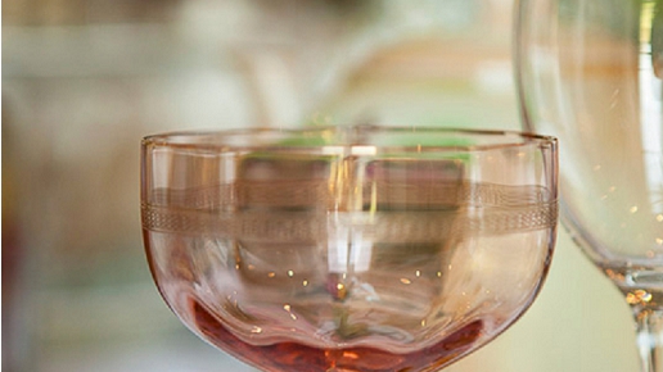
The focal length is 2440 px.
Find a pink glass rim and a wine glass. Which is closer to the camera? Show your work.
Pink glass rim: pixel (347, 140), depth ≈ 59.7 cm
Wine glass: pixel (347, 336), depth ≈ 51.9 cm
Depths: 51.9 < 59.7
Answer: wine glass
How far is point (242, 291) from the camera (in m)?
0.521
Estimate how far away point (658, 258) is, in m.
0.580
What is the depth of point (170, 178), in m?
0.527
